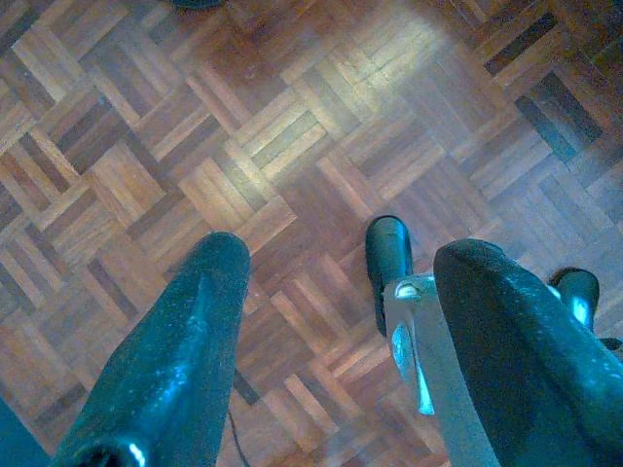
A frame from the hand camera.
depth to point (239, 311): 8.7 cm.
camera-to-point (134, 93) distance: 68.7 cm.
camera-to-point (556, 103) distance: 62.3 cm.
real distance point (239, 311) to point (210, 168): 63.0 cm.
